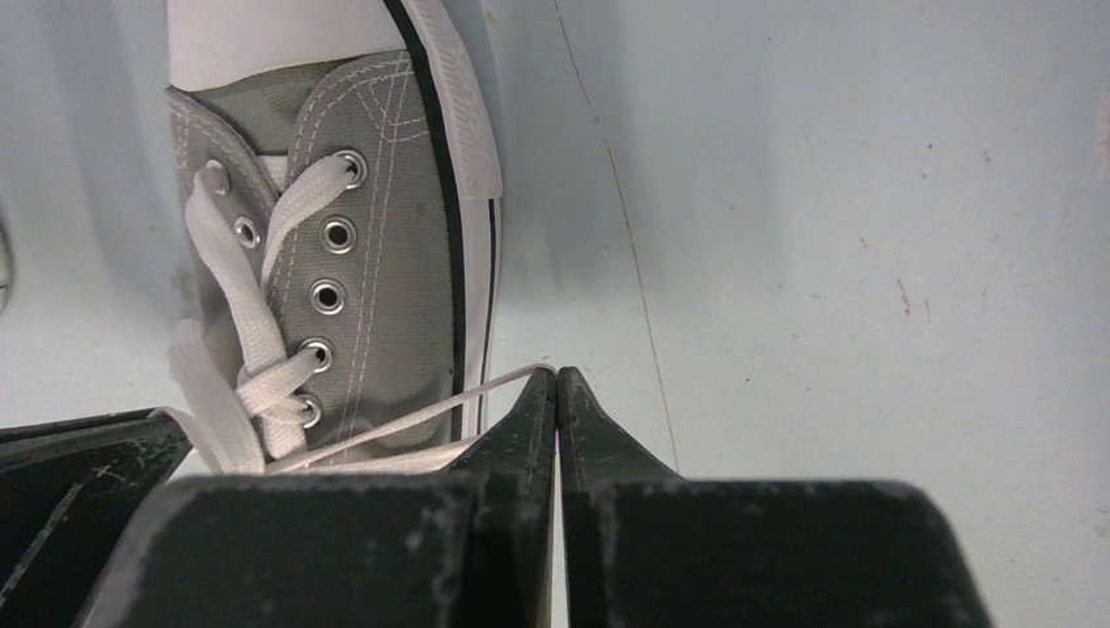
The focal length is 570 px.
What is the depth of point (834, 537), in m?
0.03
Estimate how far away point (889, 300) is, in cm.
14.9
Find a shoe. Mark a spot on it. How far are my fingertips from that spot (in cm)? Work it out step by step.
Where the fingertips would meet: at (556, 382), depth ≈ 14.9 cm
Shoe: at (337, 151), depth ≈ 13.9 cm
Forward = object depth − fingertip depth = 13.9 − 14.9 = -1.0 cm
Right of the fingertips ≈ -5.4 cm
Down from the fingertips ≈ -5.8 cm
Distance = √(forward² + right² + down²) = √((-1.0)² + (-5.4)² + (-5.8)²) = 8.0 cm
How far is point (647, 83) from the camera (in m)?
0.16
